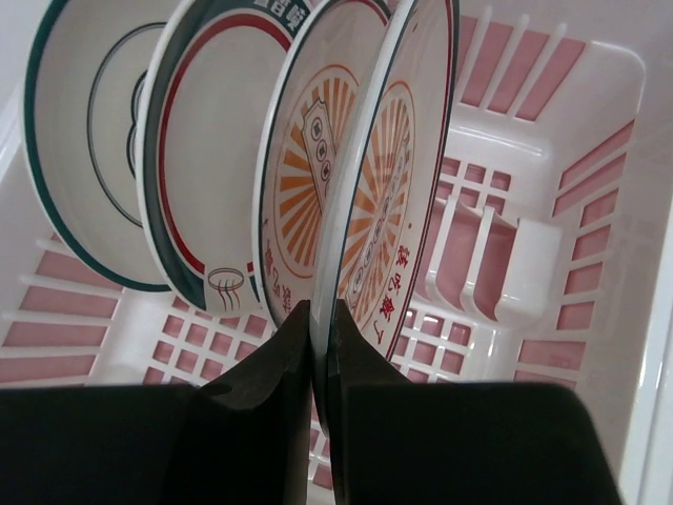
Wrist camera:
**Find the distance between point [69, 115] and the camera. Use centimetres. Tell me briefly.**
The distance from the camera to point [69, 115] is 18.0 cm.

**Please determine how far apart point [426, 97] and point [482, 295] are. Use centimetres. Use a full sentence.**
The direct distance between point [426, 97] and point [482, 295] works out to 13.3 cm.

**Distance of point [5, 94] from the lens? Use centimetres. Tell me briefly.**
The camera's distance to point [5, 94] comes out to 19.8 cm.

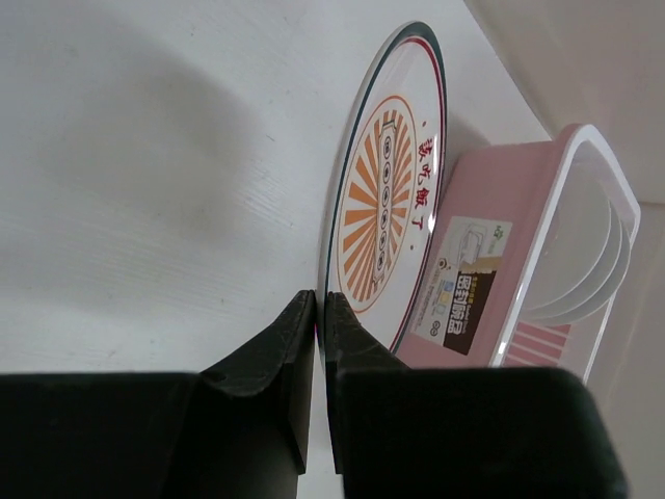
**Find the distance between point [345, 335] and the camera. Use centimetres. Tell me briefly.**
The distance from the camera to point [345, 335] is 10.0 cm.

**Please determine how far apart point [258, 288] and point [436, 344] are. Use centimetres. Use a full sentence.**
The direct distance between point [258, 288] and point [436, 344] works out to 21.0 cm.

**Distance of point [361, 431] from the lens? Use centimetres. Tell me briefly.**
The camera's distance to point [361, 431] comes out to 3.1 cm.

